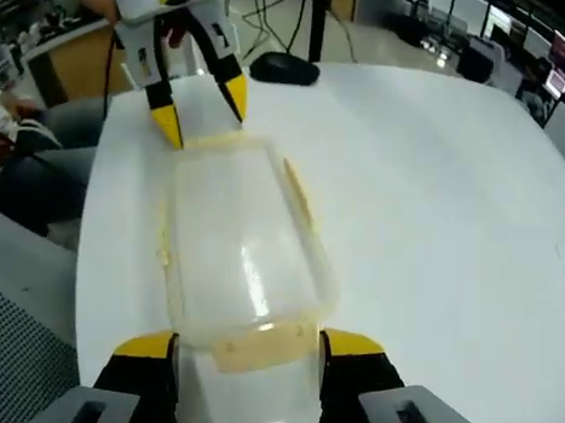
Comparing how far the point at 255,323 and the point at 309,129 are from the camera, the nearer is the point at 255,323.
Straight-line distance, the point at 220,259 to the point at 309,129: 6.8 inches.
Seen from the camera, of the point at 168,85 and the point at 207,343 the further one is the point at 168,85.
The distance from the camera to the point at 330,103 comes out to 12.3 inches.
